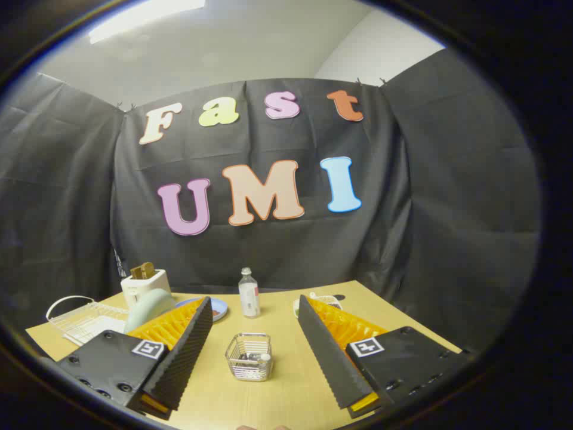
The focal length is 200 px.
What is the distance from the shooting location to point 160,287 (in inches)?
21.13

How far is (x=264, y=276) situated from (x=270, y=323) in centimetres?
40.8

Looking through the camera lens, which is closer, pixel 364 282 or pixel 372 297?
pixel 372 297

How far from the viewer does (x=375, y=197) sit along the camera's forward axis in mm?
855

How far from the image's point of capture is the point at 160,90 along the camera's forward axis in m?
0.845

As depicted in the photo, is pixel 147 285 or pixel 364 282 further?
pixel 364 282

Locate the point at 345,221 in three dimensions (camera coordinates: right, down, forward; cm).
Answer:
(27.3, 3.4, 87.6)

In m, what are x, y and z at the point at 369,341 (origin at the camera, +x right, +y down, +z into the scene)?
(0.042, 0.067, 0.067)

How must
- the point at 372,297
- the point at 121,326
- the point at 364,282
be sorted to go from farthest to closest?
the point at 364,282
the point at 372,297
the point at 121,326

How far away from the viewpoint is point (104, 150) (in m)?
0.693

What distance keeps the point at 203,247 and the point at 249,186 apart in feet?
1.327

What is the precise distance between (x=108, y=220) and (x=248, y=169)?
845 millimetres

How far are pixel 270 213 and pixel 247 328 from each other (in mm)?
576

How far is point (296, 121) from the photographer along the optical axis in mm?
917

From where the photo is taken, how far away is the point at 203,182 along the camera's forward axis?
873 mm

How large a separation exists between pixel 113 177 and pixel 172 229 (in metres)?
0.556

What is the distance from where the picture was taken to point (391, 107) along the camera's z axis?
87.9 centimetres

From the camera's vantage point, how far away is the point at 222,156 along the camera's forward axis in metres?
0.884

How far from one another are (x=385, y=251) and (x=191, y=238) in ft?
3.086

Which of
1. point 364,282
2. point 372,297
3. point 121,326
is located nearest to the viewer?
point 121,326

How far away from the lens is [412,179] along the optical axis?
0.845 m

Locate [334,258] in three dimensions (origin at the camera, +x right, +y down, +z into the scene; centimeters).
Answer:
(22.5, 22.7, 86.1)

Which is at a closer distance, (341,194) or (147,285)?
(147,285)
